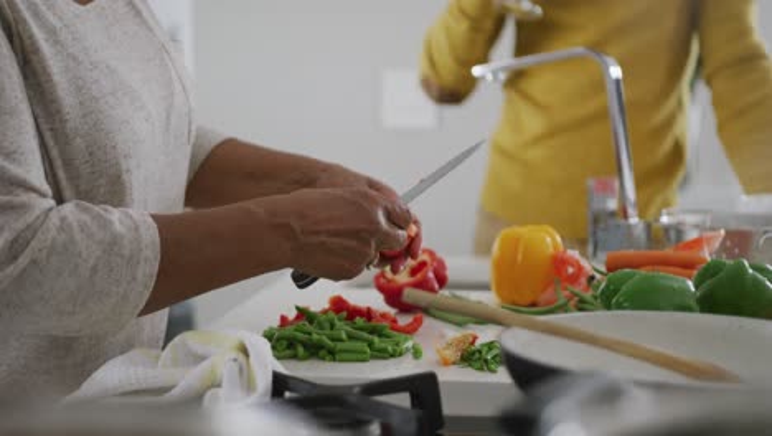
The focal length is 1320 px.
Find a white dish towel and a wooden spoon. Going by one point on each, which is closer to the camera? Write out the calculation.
White dish towel: pixel (188, 372), depth ≈ 105.2 cm
Wooden spoon: pixel (571, 336), depth ≈ 90.7 cm
Comparison: 90.7 < 105.2
Closer: wooden spoon
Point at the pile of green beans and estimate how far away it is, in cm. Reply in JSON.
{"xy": [338, 339], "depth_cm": 123.8}
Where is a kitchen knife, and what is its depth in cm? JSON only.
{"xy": [406, 199], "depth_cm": 135.9}
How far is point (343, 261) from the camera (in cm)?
123.3
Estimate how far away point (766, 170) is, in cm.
189.3
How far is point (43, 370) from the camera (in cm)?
121.1
